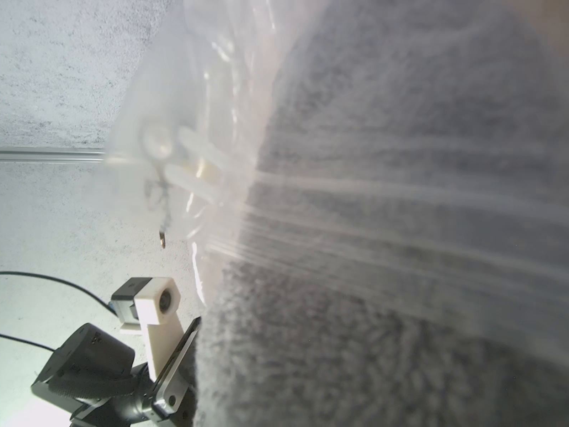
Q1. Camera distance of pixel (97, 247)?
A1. 651 millimeters

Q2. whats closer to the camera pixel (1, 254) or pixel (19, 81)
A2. pixel (19, 81)

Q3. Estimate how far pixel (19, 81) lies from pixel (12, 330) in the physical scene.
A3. 586 millimeters

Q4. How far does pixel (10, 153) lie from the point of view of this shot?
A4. 604 millimeters

